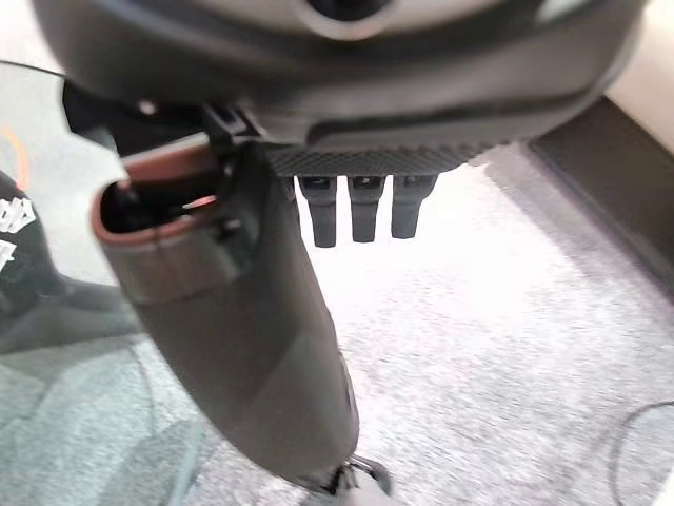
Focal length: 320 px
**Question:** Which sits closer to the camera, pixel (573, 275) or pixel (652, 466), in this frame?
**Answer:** pixel (652, 466)

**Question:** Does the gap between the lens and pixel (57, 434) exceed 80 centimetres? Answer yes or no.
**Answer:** no

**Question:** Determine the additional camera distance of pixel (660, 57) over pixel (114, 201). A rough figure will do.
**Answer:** 40 centimetres

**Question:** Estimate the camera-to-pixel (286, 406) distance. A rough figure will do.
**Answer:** 8 centimetres

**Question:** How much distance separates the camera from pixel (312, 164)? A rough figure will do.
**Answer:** 7 centimetres

